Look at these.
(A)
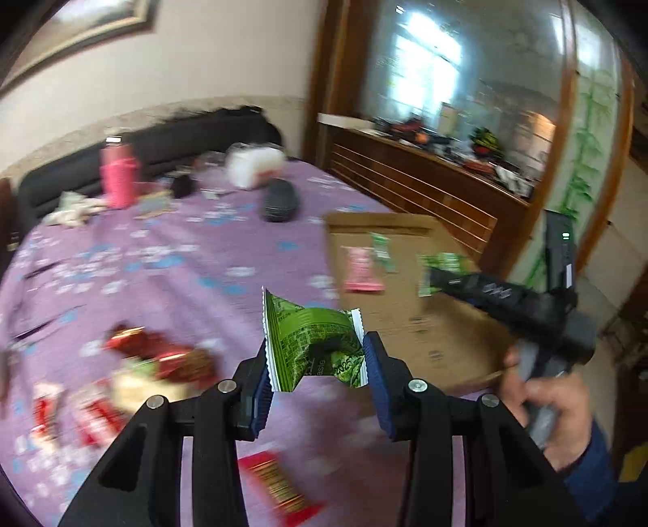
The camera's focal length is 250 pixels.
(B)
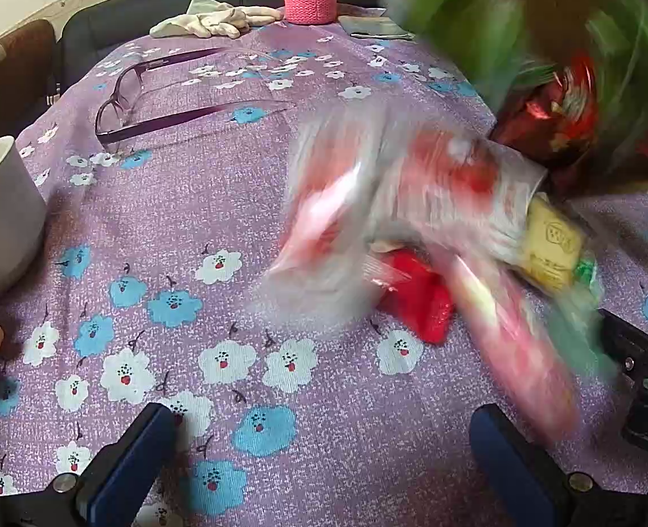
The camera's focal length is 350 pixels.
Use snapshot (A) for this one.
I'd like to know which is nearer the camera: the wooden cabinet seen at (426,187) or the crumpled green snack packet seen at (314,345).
The crumpled green snack packet.

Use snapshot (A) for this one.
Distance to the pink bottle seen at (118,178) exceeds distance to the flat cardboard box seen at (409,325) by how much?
About 0.107 m.

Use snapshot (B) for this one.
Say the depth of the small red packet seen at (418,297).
About 0.126 m.

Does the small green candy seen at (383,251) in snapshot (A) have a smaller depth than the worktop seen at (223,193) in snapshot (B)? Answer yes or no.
No.

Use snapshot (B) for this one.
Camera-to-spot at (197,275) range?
About 0.146 m.

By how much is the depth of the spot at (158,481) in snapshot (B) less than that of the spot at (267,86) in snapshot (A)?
1.303 m.

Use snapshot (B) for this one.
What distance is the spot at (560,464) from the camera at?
About 0.091 m.

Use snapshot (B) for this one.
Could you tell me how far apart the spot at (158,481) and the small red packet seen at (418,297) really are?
About 0.114 m.

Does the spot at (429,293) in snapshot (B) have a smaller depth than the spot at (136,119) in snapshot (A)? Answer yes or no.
Yes.

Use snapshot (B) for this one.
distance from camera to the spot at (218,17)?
About 0.402 m.

